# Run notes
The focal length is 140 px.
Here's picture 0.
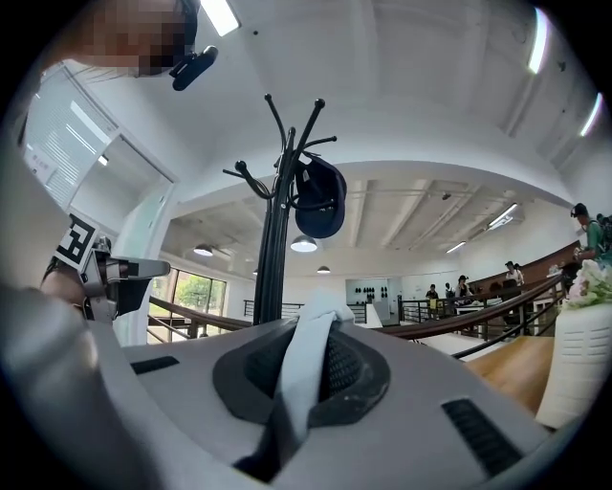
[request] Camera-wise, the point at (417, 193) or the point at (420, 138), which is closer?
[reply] the point at (420, 138)
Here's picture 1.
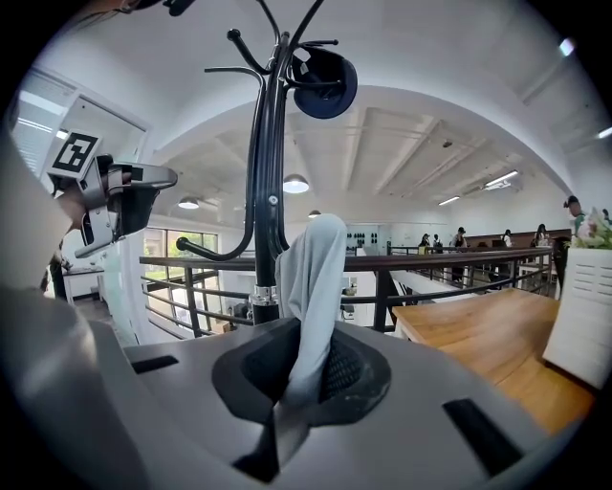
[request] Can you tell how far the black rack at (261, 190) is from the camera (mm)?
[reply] approx. 175 mm
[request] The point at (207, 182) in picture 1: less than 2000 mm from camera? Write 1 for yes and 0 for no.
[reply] 0
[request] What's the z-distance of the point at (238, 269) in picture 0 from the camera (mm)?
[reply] approx. 4640 mm
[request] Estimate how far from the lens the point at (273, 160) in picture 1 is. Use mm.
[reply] approx. 175 mm
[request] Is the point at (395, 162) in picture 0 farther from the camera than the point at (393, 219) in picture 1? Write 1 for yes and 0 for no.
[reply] 0
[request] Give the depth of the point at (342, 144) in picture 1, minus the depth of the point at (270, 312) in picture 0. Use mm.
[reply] 2869 mm
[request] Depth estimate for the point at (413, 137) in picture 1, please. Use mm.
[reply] approx. 2119 mm
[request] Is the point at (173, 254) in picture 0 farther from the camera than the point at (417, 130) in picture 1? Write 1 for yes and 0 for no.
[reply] 1
